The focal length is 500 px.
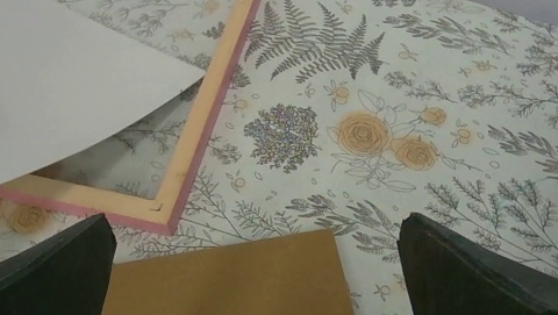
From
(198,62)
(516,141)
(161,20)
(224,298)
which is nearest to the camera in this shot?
(224,298)

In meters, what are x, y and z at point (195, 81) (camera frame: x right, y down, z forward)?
(-0.069, -0.062, 0.411)

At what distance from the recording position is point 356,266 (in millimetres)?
327

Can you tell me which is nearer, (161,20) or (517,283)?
(517,283)

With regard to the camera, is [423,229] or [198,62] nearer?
[423,229]

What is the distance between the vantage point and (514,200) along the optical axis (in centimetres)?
35.1

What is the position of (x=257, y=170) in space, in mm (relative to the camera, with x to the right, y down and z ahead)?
(-16, 9, 368)

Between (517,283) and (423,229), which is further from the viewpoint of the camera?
(423,229)

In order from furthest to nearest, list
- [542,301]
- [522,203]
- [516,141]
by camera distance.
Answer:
[516,141] > [522,203] > [542,301]

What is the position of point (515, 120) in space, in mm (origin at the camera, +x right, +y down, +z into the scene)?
(179, -28, 389)

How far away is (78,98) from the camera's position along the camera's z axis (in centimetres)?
39.3

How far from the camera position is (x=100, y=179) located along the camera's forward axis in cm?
36.5

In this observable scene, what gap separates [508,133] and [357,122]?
0.368ft

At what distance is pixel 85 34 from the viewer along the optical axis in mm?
438

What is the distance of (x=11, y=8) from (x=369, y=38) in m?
0.319

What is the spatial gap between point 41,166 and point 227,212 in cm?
13.4

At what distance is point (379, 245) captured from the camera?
0.334m

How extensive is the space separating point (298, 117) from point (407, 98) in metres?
0.088

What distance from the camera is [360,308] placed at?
1.024 feet

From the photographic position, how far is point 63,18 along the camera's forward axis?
44.7 cm

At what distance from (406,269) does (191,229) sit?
22.2 centimetres

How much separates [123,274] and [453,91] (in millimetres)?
284

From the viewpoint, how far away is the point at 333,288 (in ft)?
1.035
